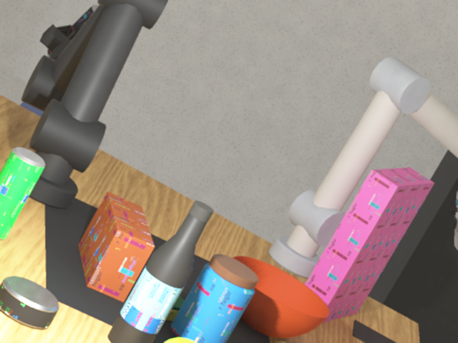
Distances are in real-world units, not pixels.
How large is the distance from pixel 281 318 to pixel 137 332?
395 mm

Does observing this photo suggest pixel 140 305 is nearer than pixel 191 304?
Yes

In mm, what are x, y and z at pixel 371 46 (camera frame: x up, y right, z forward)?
(424, 479, 5991)

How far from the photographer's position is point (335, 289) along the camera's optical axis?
3017 millimetres

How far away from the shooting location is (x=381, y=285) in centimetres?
530.1

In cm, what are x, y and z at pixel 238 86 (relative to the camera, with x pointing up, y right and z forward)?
(29.5, 3.3, 612.7)

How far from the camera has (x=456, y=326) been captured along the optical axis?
5090 millimetres

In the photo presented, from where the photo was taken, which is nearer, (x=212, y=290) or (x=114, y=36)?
(x=212, y=290)

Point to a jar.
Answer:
(215, 301)

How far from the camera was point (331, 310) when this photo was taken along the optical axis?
306.3 centimetres

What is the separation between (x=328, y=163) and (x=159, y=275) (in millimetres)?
3673

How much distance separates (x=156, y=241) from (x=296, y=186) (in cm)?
313.7

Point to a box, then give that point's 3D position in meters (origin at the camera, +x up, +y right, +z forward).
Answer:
(115, 246), at (-0.111, -0.167, 2.607)

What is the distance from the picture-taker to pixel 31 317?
7.726 ft

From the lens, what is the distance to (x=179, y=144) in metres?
6.206

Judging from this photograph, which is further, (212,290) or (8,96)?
(8,96)

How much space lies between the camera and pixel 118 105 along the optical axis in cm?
625.0

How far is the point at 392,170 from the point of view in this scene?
307.1cm

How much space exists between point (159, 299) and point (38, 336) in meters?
0.184
